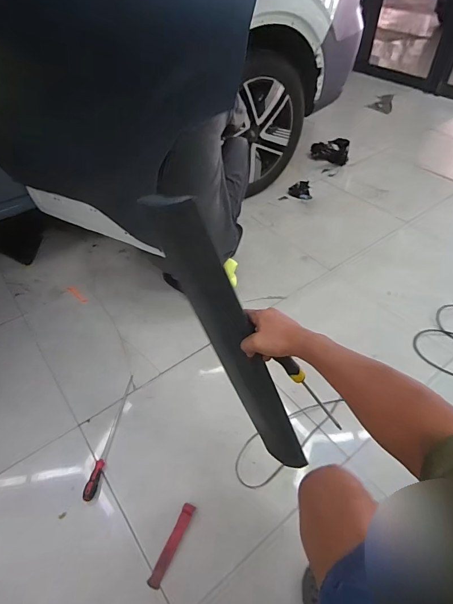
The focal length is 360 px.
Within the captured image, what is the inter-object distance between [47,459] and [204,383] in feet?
1.788

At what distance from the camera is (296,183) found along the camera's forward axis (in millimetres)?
2223

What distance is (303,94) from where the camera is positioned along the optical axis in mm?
1950

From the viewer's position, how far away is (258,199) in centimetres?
211.8

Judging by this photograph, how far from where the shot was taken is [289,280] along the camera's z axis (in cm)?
166.7

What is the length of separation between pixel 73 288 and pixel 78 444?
2.150ft

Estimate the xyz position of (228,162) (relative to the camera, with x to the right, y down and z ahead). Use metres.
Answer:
(0.009, -0.550, 1.419)

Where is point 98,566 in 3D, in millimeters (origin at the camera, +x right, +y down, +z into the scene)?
(-330, 681, 935)

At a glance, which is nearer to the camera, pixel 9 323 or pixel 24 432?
pixel 24 432

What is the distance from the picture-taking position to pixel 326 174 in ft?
7.616

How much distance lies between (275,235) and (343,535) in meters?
1.525

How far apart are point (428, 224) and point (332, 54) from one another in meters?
1.021

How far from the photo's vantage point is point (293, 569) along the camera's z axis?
89.4 centimetres

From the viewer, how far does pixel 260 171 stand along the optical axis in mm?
2086

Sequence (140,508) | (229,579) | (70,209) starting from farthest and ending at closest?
(70,209)
(140,508)
(229,579)

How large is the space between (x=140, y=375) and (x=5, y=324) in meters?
0.741

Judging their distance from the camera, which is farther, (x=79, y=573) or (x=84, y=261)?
(x=84, y=261)

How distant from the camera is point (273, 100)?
185.6cm

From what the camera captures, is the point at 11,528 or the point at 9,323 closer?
the point at 11,528

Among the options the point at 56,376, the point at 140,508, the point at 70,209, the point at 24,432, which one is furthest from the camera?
the point at 70,209

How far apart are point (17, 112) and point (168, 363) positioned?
103.9 cm

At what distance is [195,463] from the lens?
106.2cm

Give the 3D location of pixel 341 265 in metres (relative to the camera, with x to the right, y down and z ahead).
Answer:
(0.545, -0.174, 1.719)
